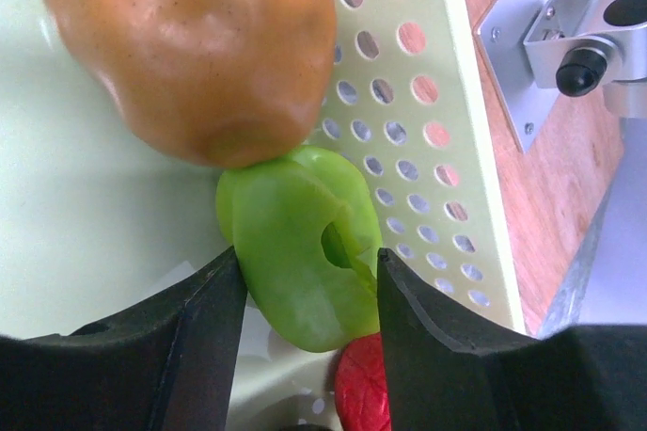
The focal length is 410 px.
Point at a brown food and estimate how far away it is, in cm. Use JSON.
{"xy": [194, 64], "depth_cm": 8.8}
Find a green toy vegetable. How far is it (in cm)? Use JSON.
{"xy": [283, 225], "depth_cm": 12.4}
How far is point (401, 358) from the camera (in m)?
0.093
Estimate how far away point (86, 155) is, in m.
0.124
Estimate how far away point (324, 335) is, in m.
0.144
